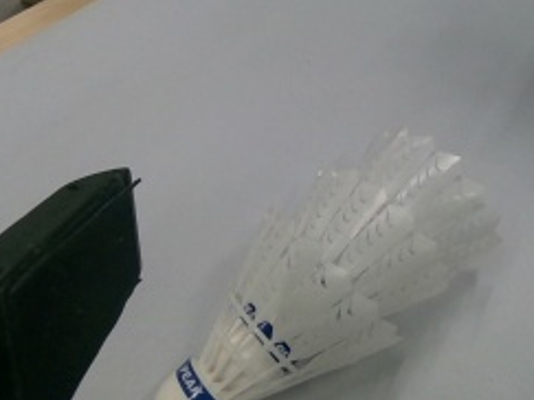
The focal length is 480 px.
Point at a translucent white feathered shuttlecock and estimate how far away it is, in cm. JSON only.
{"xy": [392, 225], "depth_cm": 15.3}
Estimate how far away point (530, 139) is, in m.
0.249
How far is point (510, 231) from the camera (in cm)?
21.0
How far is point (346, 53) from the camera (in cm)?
32.0
